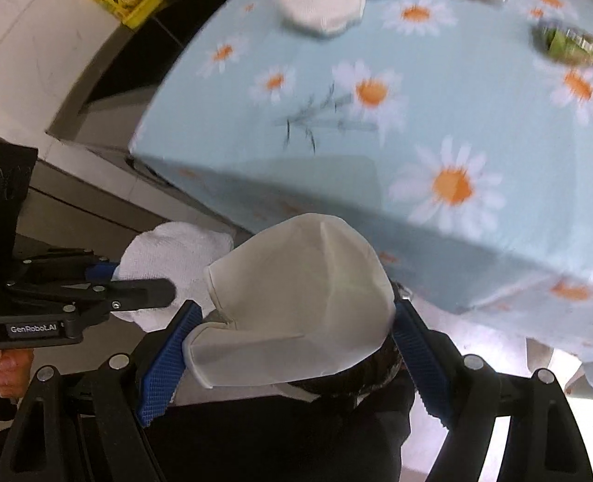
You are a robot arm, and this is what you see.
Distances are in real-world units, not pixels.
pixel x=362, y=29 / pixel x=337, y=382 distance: 49.6 centimetres
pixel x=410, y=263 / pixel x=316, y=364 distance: 15.3 centimetres
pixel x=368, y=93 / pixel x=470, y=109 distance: 6.2 centimetres
